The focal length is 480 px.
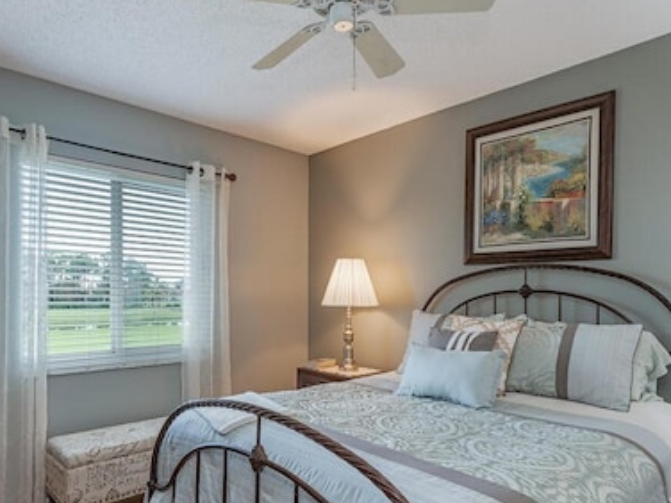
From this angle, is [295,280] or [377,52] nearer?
[377,52]

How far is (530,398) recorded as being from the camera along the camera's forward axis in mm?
2497

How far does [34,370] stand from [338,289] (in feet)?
6.90

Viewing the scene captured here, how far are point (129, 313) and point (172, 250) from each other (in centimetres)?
55

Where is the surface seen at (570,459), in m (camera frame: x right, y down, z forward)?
(0.72, 0.66, 1.59)

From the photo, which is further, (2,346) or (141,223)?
(141,223)

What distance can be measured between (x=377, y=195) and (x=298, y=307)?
1.20 meters

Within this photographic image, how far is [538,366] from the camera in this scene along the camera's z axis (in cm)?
258

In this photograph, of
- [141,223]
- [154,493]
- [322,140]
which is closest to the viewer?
[154,493]

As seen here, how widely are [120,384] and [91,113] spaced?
5.90ft

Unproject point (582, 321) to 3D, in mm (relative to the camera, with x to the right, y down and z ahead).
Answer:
(1366, 420, 2940)

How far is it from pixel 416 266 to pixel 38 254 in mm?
2561

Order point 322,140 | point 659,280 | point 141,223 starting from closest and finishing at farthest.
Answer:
point 659,280 < point 141,223 < point 322,140

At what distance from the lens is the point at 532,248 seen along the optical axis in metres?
3.13

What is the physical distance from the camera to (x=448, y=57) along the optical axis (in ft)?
9.47

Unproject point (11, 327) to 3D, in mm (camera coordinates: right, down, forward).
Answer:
(-1854, 433, 2503)

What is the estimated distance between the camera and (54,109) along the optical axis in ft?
9.44

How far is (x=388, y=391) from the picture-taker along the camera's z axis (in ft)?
8.48

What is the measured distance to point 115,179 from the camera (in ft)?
10.3

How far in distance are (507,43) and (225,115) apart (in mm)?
1831

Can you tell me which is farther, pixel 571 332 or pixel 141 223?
pixel 141 223

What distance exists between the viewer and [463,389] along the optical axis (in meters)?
2.29

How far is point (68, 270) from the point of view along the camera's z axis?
2.85m
